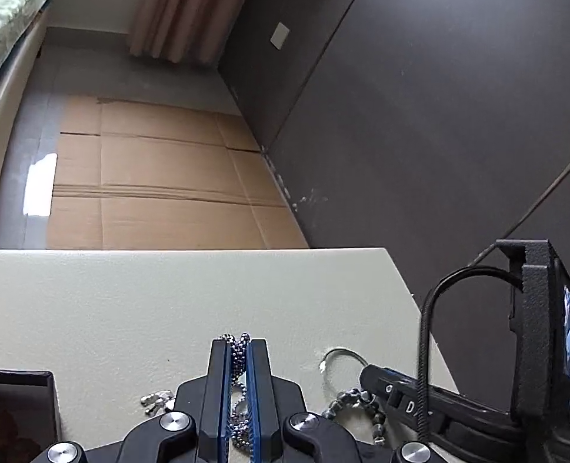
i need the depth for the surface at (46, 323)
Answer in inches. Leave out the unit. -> 6.6
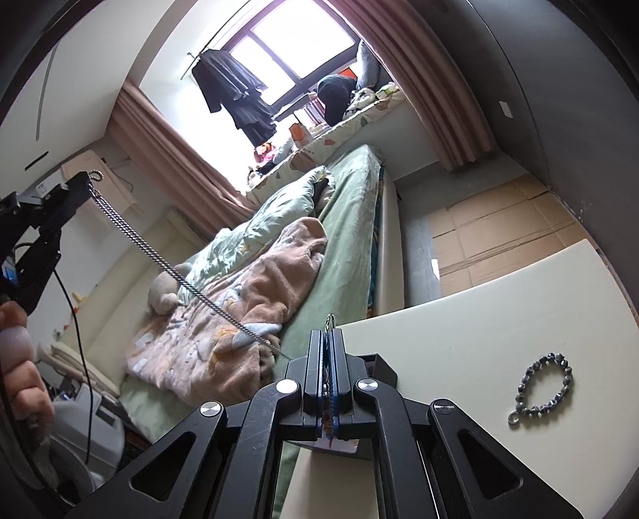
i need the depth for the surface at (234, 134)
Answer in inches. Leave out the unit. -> 85.2
